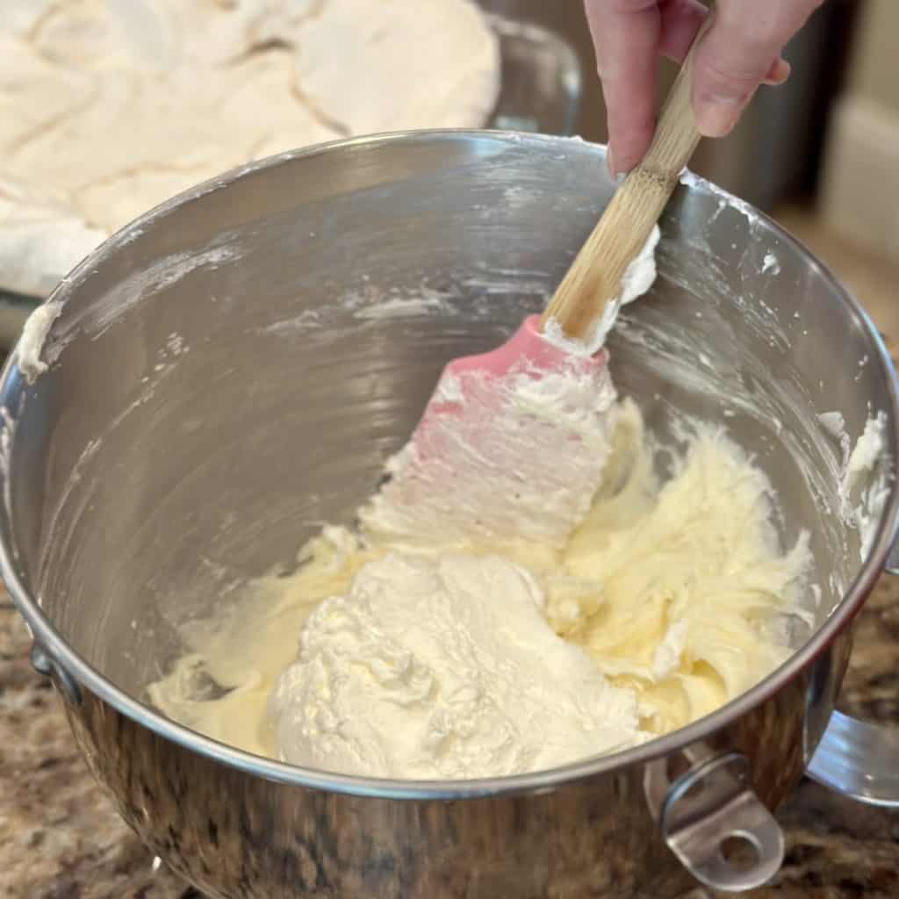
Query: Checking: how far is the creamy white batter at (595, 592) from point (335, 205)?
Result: 0.136 m.
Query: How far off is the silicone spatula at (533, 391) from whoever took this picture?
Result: 0.497 m.
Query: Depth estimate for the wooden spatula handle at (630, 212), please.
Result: 0.451 m.
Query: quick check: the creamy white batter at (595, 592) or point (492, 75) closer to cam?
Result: The creamy white batter at (595, 592).
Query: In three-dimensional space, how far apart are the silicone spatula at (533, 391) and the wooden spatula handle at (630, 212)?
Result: 0.068 m.
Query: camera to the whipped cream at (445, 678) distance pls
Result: 0.471 m.
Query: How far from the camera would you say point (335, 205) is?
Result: 0.486 m.
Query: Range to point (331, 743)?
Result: 0.454 m.
